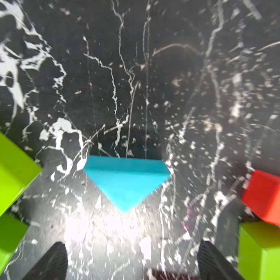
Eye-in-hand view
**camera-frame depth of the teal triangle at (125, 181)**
The range from the camera to the teal triangle at (125, 181) is 12.0 cm.

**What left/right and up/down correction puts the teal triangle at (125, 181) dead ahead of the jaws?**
To face the teal triangle at (125, 181) head-on, the hand should translate 0.7 cm to the left and 1.3 cm up.

